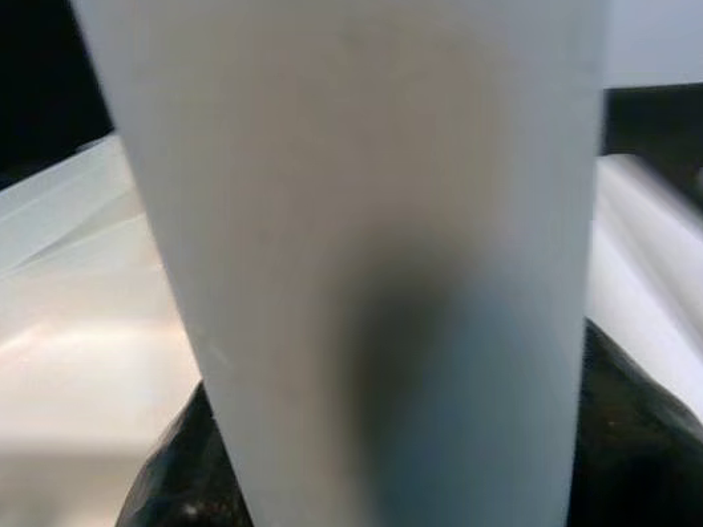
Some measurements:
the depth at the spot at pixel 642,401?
6.2cm
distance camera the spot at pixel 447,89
5.3cm
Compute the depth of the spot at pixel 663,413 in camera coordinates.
6.1cm
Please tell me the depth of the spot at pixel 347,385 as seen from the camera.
6.0cm
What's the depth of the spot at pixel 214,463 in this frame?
5.9cm
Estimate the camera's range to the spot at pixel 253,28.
5.1cm
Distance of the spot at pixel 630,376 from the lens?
6.5cm
